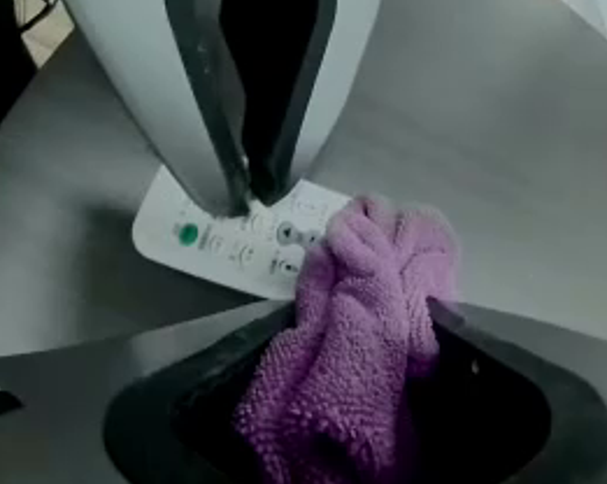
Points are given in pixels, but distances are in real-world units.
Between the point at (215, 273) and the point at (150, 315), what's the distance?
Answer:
0.031 m
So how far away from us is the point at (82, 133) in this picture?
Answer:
0.142 m
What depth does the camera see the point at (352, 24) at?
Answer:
0.097 m
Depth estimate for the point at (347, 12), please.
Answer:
0.094 m
